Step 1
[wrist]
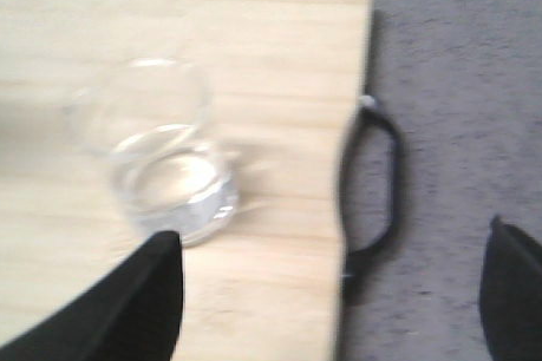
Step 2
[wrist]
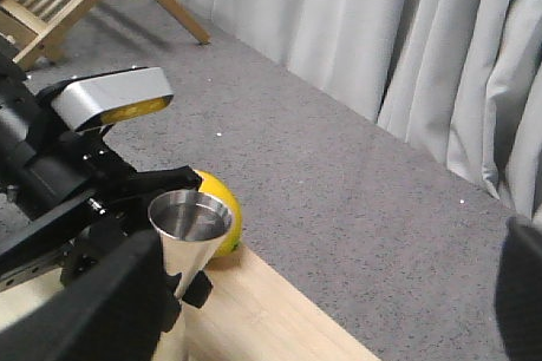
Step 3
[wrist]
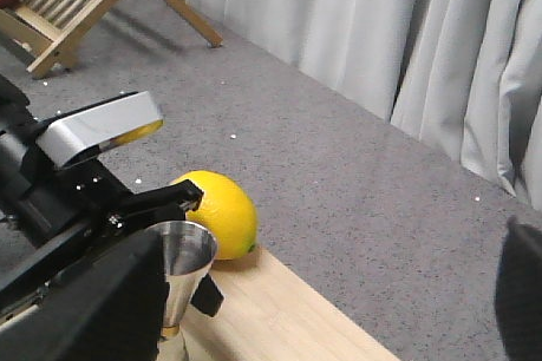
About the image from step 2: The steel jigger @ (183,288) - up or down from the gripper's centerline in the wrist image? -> It has to go down to point at the steel jigger @ (183,288).
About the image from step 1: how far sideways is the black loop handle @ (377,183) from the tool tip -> That's 0.7in to the right.
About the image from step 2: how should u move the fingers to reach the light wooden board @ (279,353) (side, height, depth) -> 1.6in to the left, 9.5in down and 9.3in forward to get there.
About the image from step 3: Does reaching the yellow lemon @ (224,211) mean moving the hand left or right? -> I'm going with left.
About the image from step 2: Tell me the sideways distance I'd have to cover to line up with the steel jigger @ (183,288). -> Roughly 3.5in to the left for the steel jigger @ (183,288).
